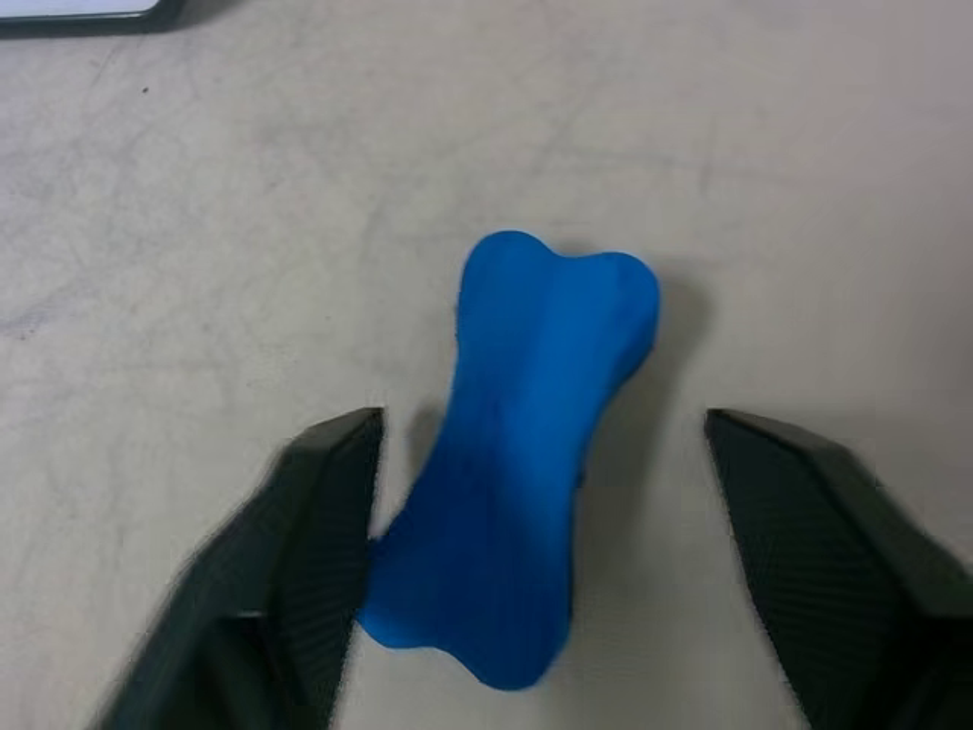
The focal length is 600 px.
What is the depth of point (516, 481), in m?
0.095
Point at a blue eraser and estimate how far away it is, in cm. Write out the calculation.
Position in the image: (472, 563)
Edge pixels: (451, 654), (568, 257)
Span in pixels = sqrt((568 - 451)**2 + (654 - 257)**2) = 414 px
Real span ~ 6.8 cm
Distance = focal length * real span / span in pixels = 600 * 6.8 / 414 = 9.9 cm
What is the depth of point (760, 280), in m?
0.118
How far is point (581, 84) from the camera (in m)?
0.132
